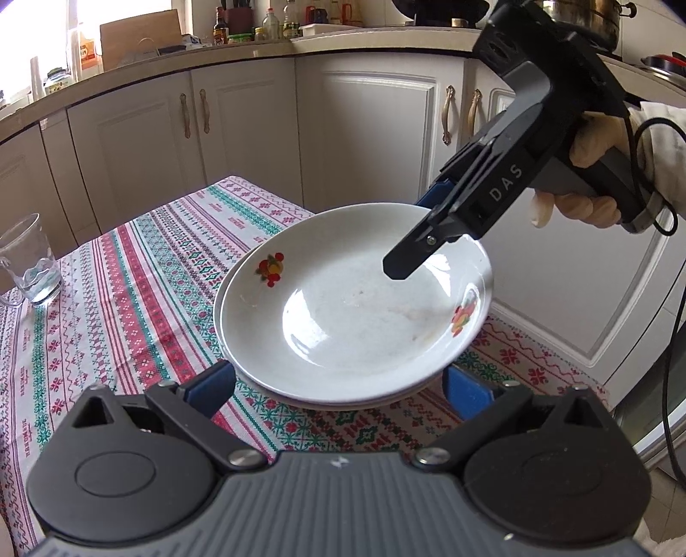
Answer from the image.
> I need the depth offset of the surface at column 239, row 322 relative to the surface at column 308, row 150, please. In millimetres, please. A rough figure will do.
-881 mm.
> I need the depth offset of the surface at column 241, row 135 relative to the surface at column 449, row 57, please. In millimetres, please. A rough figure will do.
394 mm.
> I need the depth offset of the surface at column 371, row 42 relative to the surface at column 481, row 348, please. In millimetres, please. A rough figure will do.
391 mm.
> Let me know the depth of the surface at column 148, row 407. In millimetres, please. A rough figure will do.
80 mm.
